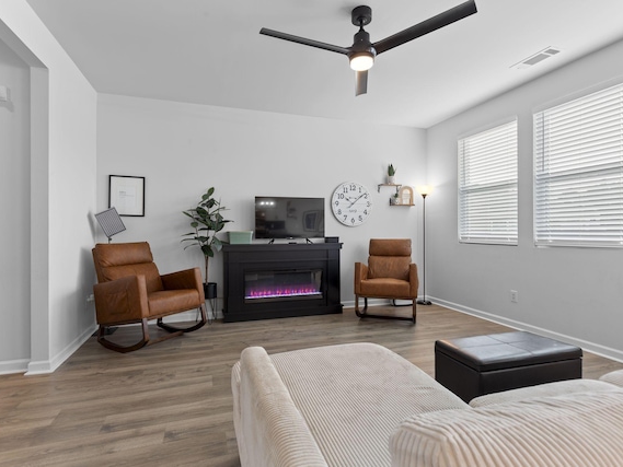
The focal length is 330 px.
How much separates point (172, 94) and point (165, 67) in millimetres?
655

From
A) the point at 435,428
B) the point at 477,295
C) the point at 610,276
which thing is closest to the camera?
the point at 435,428

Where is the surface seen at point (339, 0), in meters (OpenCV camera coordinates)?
(0.19, -1.56, 2.17)

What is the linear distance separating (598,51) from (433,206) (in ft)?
7.99

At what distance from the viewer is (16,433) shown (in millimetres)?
1681

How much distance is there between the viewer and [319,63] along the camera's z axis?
3014 mm

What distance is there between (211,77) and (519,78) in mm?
3116

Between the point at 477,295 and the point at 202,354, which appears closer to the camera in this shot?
the point at 202,354

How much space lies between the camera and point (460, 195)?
439 centimetres

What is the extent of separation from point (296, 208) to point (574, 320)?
311 centimetres

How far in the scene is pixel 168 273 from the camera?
12.0ft

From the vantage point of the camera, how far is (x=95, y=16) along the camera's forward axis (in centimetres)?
235

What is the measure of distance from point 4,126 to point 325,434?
3.05 m

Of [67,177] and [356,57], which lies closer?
[356,57]

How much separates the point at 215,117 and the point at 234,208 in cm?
115

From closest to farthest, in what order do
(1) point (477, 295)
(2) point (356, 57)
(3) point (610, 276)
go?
(2) point (356, 57) < (3) point (610, 276) < (1) point (477, 295)

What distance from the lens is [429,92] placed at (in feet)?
12.0

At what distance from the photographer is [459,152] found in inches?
173

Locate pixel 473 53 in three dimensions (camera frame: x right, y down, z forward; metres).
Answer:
(1.41, -1.57, 2.83)

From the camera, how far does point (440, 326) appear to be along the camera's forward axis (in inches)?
141

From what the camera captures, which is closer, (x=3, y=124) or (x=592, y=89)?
(x=3, y=124)

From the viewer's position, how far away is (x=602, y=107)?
9.16ft

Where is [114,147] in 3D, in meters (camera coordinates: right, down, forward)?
(-2.25, -0.99, 3.69)
